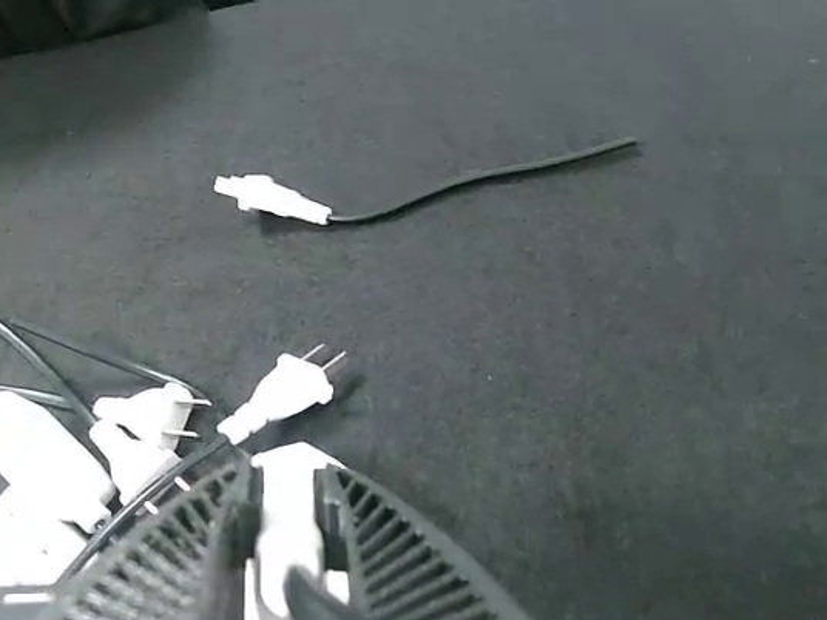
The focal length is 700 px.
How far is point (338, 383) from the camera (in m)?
0.24
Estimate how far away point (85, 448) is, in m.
0.26
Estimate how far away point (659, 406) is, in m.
0.21
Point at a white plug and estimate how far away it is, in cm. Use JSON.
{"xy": [256, 192], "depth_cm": 28.3}
